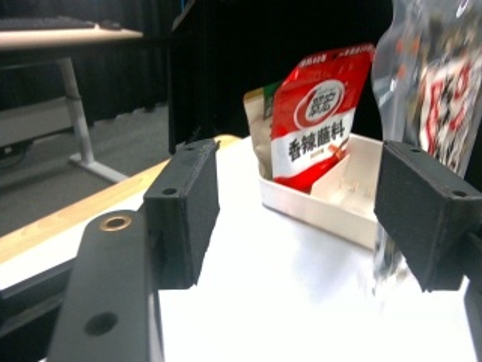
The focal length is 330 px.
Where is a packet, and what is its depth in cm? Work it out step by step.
Position in the image: (318, 94)
Opposite edges: (291, 186), (331, 50)
Apparent size = sqrt((331 - 291)^2 + (186 - 50)^2) = 142 px
Physical size ≈ 17.7 cm
Distance = focal length * physical size / apparent size = 330 * 17.7 / 142 = 41.1 cm
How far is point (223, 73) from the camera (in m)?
1.479
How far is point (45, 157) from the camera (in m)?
1.911
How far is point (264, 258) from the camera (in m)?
0.386
